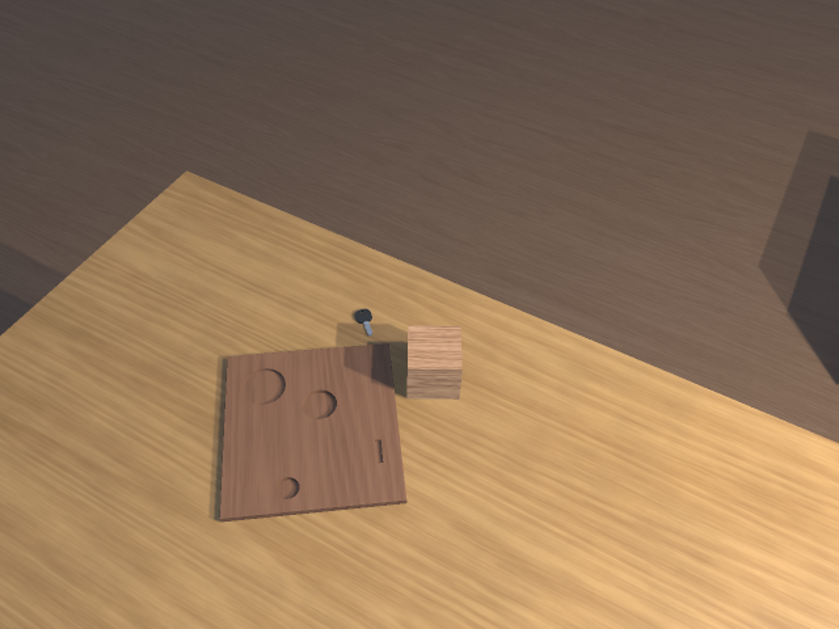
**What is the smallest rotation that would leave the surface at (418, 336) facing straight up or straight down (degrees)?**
0°

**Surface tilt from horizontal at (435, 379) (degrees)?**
90°

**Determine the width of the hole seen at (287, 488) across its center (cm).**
2.4 centimeters

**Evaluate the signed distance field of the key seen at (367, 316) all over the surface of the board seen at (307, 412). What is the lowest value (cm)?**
1.8 centimeters

